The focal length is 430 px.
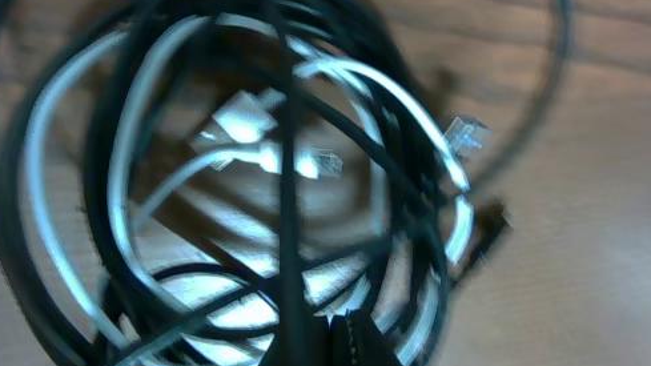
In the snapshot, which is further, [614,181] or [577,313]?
[577,313]

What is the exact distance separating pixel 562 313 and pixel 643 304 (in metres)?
0.049

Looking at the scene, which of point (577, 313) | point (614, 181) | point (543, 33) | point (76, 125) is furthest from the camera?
point (577, 313)

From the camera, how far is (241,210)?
0.153 m

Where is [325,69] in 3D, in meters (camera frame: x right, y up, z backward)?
(0.000, 0.036, -0.139)

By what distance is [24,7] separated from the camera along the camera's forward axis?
12.0cm

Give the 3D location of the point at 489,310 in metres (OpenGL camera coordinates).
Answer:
(0.075, -0.058, -0.197)

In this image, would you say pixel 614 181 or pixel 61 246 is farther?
pixel 614 181

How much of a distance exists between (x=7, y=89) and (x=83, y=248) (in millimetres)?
55

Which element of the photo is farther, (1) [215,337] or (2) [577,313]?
(2) [577,313]

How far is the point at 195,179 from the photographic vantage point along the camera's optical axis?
0.477ft

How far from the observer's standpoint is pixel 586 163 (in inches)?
7.20

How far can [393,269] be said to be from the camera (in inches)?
6.69

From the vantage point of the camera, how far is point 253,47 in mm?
138

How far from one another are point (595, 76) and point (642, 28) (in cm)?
2.6

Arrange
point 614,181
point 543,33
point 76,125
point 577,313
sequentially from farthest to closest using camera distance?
point 577,313
point 614,181
point 543,33
point 76,125

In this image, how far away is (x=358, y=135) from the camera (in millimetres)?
145

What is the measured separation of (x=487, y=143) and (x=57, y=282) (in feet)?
0.540

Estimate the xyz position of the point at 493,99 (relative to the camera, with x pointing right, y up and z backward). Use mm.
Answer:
(63, 32, -163)

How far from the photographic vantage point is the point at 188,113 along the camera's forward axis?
5.47 inches

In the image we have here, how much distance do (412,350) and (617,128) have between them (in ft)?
0.417

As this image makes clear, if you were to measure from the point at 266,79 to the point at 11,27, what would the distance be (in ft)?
0.240

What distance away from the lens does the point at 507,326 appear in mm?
203
